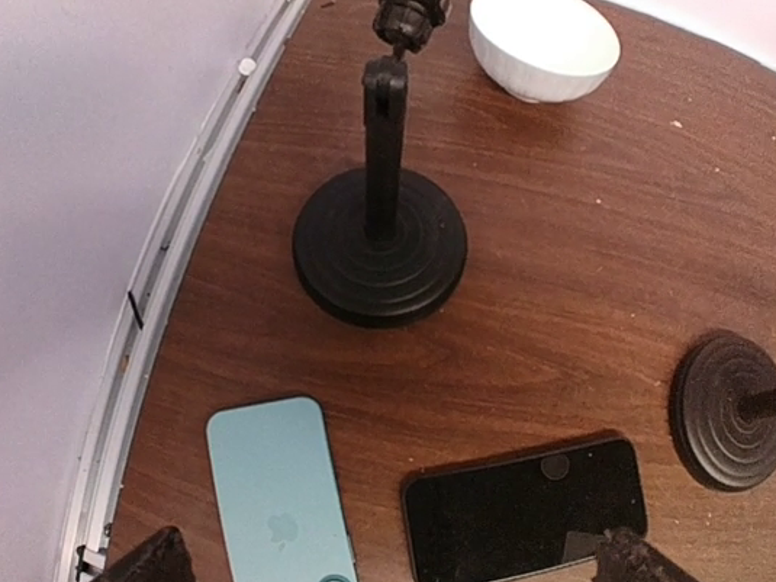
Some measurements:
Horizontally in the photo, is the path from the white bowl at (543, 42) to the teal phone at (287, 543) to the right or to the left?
left
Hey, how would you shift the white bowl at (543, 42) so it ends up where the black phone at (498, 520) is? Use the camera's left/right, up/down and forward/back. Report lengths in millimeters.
left 63 mm / down 338 mm / back 89 mm
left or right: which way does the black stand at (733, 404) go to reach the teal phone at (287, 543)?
left
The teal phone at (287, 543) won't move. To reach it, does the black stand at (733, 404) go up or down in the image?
down
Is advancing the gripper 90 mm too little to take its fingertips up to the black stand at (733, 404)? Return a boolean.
true
